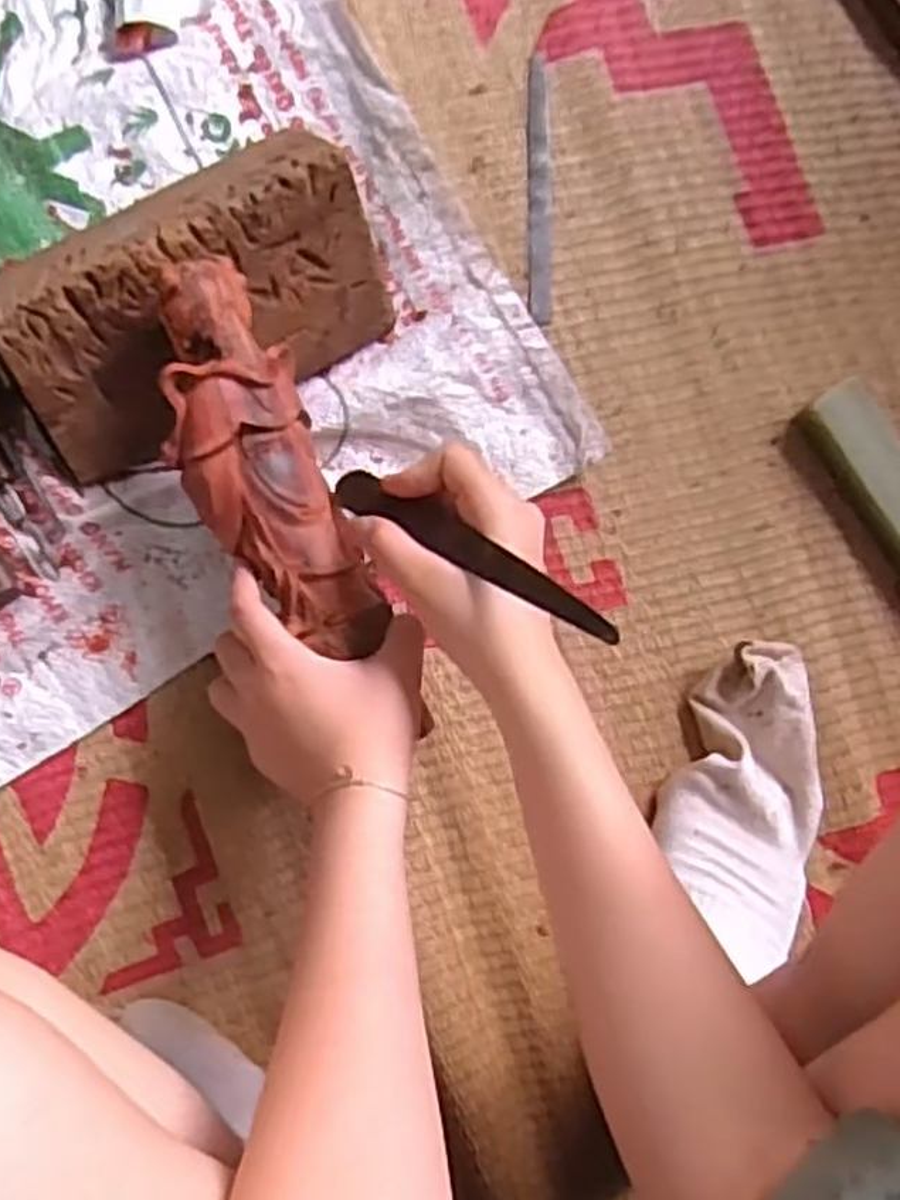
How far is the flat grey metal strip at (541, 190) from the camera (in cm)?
58.9
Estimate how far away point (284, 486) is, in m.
0.475
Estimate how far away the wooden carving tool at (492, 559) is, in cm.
44.5
